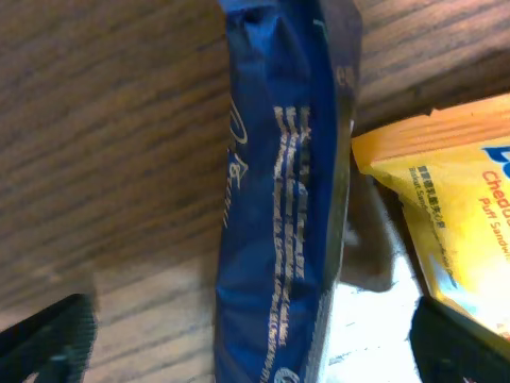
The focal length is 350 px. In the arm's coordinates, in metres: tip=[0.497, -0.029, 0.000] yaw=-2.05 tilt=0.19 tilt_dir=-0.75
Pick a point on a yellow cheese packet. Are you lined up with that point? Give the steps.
Yellow cheese packet: pixel (481, 163)
Going straight down, the gripper lands at: (245, 314)
Gap right in the picture: about 0.050 m
Gap up in the picture: about 0.045 m
Picture right, in the arm's axes = (cos(yaw), sin(yaw)) = (cos(-2.05), sin(-2.05)) = (-0.461, -0.887)
Picture up, in the arm's axes = (-sin(yaw), cos(yaw)) = (0.887, -0.461)
Move = gap right * picture right + gap up * picture up = 0.050 * (-0.461, -0.887) + 0.045 * (0.887, -0.461) = (0.017, -0.065) m
New position = tip + move = (0.497, -0.029) + (0.017, -0.065) = (0.514, -0.094) m
Length of the move = sqrt(0.017^2 + (-0.065)^2) = 0.067 m
Lined up (within 0.02 m)? 0.067 >= 0.02, so no
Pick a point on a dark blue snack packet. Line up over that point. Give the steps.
Dark blue snack packet: pixel (292, 36)
Going straight down, the gripper lands at: (245, 314)
Gap right in the picture: about 0.007 m
Gap up in the picture: about 0.068 m
Picture right, in the arm's axes = (cos(yaw), sin(yaw)) = (cos(-2.05), sin(-2.05)) = (-0.461, -0.887)
Picture up, in the arm's axes = (-sin(yaw), cos(yaw)) = (0.887, -0.461)
Move = gap right * picture right + gap up * picture up = 0.007 * (-0.461, -0.887) + 0.068 * (0.887, -0.461) = (0.057, -0.038) m
New position = tip + move = (0.497, -0.029) + (0.057, -0.038) = (0.554, -0.067) m
Length of the move = sqrt(0.057^2 + (-0.038)^2) = 0.069 m
Lined up before the move (within 0.02 m)? 0.069 >= 0.02, so no
